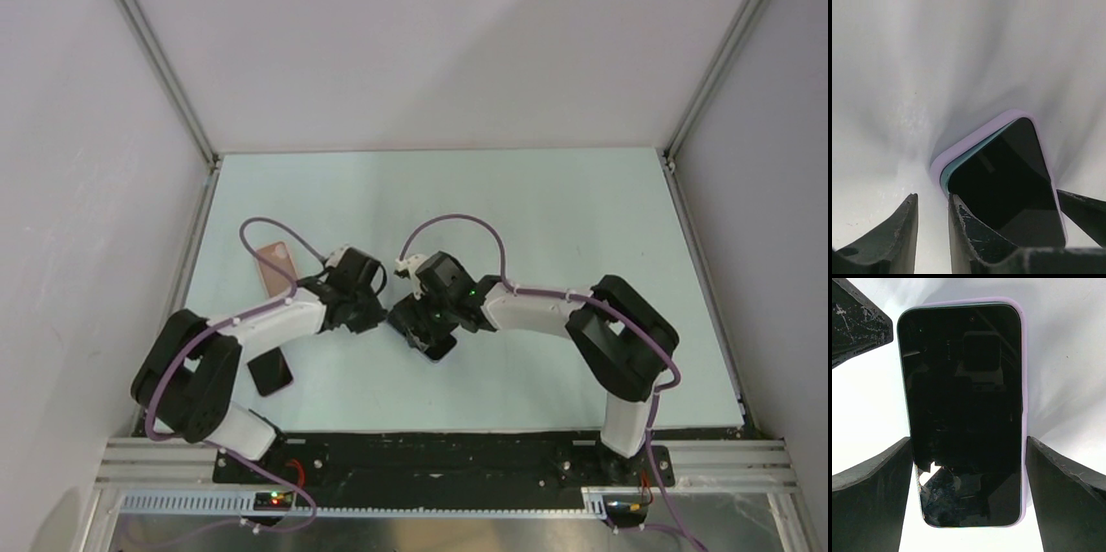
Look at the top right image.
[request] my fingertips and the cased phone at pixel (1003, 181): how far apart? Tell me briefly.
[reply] Estimated at 0.057 metres.
